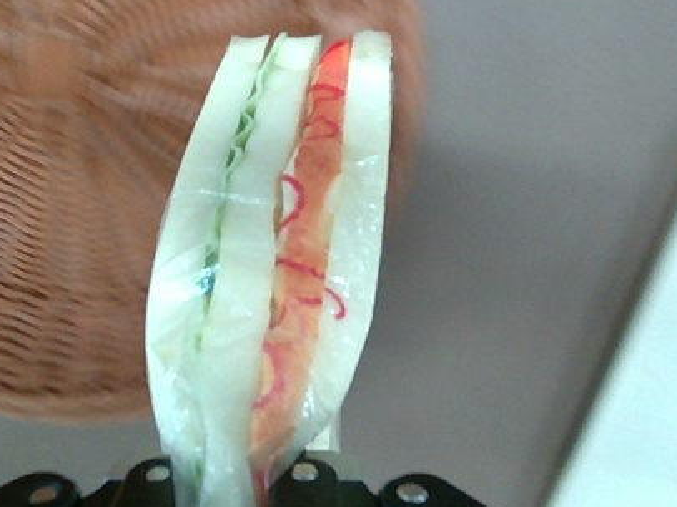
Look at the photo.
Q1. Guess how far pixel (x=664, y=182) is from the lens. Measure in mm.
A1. 294 millimeters or so.

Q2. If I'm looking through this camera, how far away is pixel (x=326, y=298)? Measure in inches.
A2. Somewhere near 5.2 inches.

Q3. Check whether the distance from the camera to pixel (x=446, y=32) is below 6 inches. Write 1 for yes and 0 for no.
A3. 0

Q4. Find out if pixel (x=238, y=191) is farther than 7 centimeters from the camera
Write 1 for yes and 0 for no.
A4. 1

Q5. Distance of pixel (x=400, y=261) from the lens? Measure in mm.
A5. Pixel (x=400, y=261) sits about 308 millimeters away.

